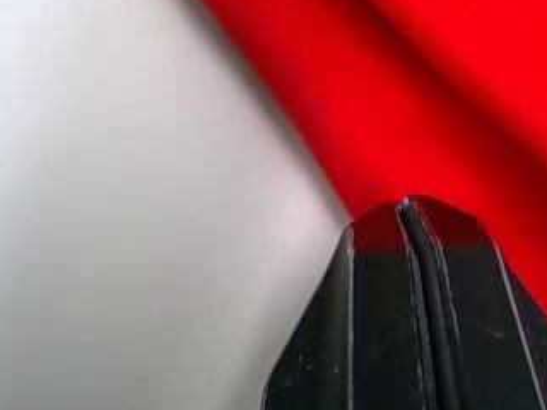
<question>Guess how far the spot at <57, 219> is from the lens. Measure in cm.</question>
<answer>Somewhere near 12 centimeters.</answer>
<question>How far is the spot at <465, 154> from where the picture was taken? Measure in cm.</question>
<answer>11 centimeters or so.</answer>
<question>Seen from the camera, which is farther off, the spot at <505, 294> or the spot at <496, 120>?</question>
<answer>That's the spot at <496, 120>.</answer>
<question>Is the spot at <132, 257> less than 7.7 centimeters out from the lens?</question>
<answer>nope</answer>
